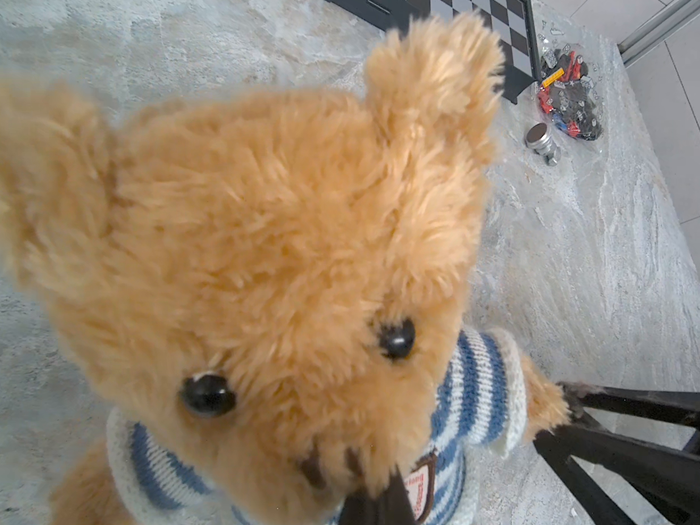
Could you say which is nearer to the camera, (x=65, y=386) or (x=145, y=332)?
(x=145, y=332)

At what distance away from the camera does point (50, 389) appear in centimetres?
19.5

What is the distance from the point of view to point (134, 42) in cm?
26.6

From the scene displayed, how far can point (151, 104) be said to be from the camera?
0.841 ft

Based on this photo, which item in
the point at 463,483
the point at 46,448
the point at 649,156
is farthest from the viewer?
the point at 649,156

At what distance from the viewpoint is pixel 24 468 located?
182mm

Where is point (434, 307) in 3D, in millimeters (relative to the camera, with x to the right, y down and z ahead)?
(22, 11, 96)

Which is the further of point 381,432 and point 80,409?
point 80,409

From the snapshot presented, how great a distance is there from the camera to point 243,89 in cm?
29.1

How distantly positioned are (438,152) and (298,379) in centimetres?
5.8

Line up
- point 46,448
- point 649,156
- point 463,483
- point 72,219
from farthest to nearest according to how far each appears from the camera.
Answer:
point 649,156 > point 46,448 > point 463,483 > point 72,219

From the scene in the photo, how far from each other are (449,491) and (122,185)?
0.484ft

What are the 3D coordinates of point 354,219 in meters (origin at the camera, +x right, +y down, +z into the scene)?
(0.001, -0.008, 0.082)

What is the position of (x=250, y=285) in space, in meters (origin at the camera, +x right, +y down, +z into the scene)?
(-0.020, 0.004, 0.077)

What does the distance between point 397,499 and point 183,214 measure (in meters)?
0.07

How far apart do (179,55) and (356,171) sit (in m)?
0.26

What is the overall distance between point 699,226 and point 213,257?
0.78 metres

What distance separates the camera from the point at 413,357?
95 mm

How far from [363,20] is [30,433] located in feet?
1.26

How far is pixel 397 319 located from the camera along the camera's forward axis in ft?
0.30

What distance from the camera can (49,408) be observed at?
0.631ft

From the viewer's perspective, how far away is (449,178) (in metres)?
0.09

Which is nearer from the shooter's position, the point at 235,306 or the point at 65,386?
the point at 235,306
